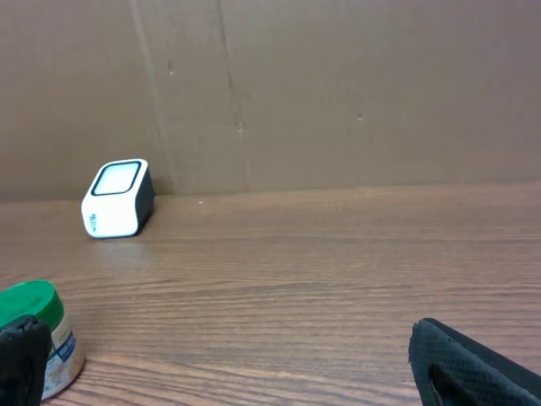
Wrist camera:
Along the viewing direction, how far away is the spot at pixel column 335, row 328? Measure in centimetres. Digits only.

34.9

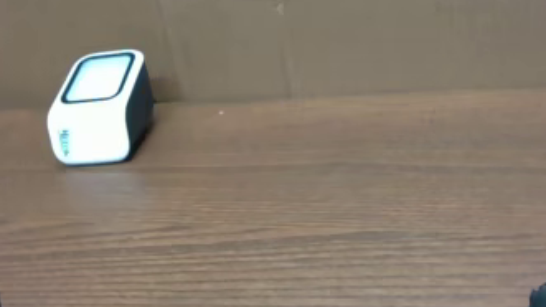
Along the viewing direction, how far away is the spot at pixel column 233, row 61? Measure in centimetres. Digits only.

66.7

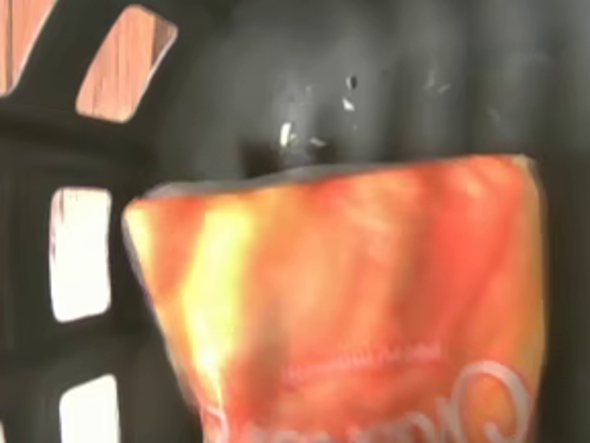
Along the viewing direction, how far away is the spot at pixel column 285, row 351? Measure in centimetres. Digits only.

7.8

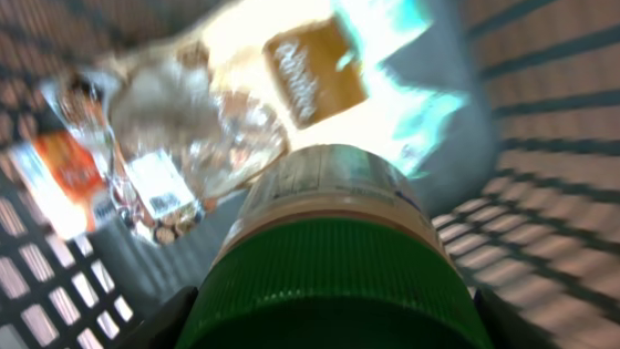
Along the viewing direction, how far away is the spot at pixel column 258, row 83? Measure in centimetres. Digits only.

26.8

